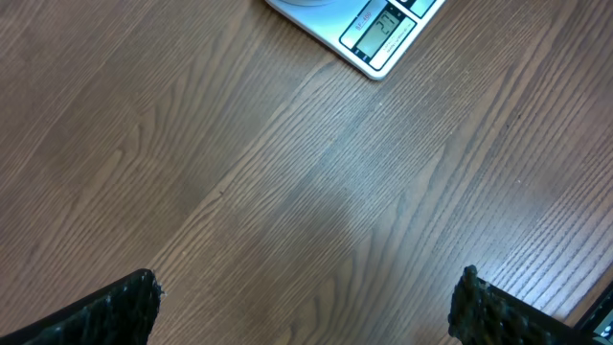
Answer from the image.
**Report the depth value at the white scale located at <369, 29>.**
33.0 cm.

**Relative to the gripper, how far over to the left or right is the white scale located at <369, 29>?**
Right by 6.4 cm.

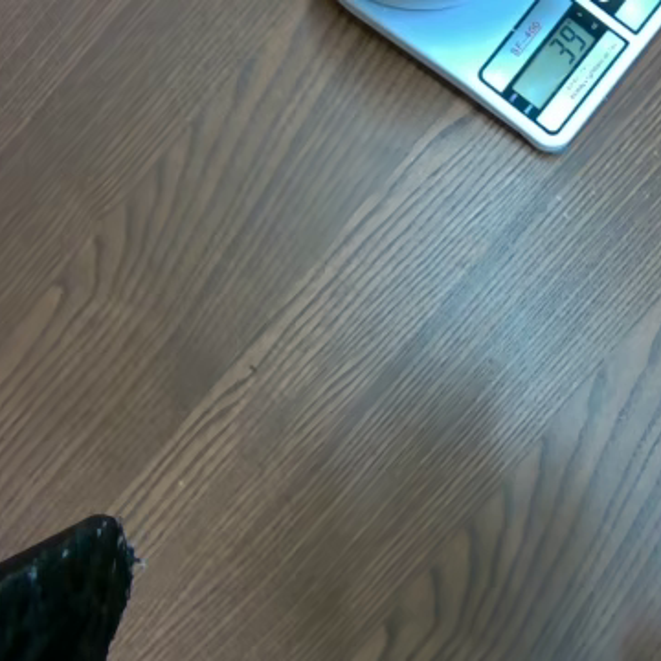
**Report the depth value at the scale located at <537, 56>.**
32.9 cm.

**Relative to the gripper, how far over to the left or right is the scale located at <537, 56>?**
Right by 6.6 cm.

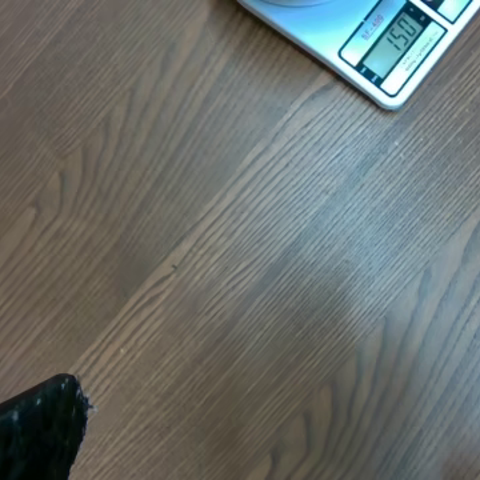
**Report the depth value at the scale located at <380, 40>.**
32.9 cm.

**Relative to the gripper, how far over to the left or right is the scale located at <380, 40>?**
Right by 6.8 cm.

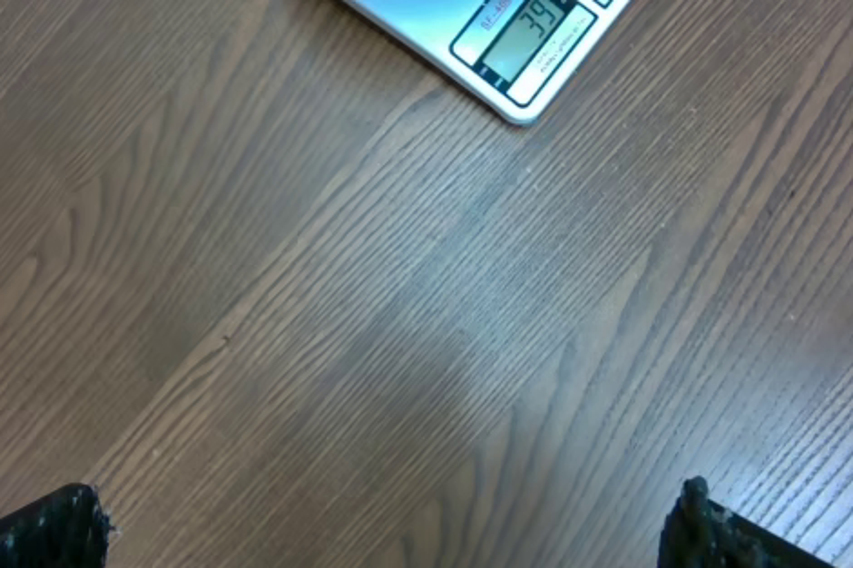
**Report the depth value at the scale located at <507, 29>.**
32.9 cm.

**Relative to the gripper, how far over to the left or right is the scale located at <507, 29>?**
Right by 6.6 cm.

